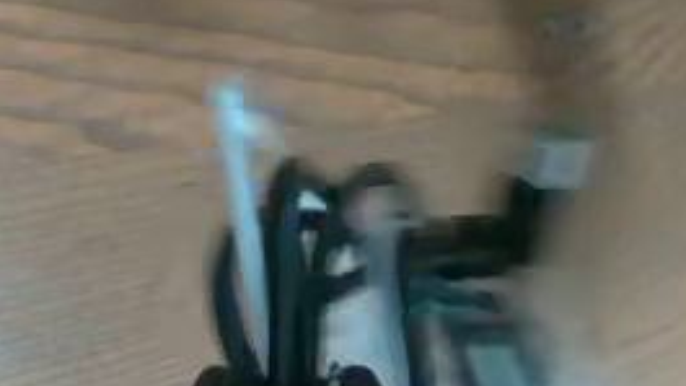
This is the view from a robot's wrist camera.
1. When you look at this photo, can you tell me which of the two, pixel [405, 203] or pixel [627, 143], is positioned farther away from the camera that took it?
pixel [627, 143]
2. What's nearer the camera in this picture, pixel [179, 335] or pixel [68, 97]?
pixel [68, 97]
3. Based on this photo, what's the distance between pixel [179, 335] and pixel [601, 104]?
36.4 cm
